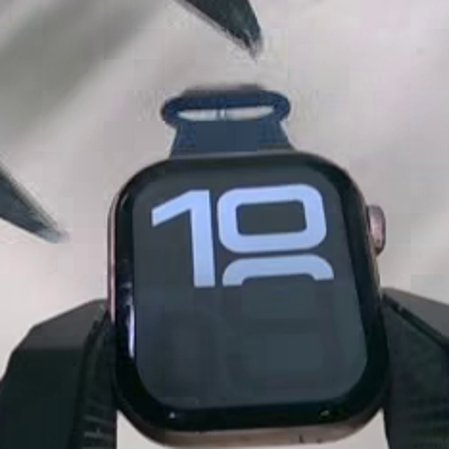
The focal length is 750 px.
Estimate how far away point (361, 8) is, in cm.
24.1
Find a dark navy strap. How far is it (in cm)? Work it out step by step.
Pixel: (206, 118)
Endpoints: (168, 123), (287, 116)
Apparent span = √((287 − 168)² + (123 − 116)²) = 119 px
True span ≈ 2.4 cm
Depth = focal length × true span / apparent span = 750 × 2.4 / 119 = 15.1 cm
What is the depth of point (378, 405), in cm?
9.1
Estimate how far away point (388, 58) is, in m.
0.229
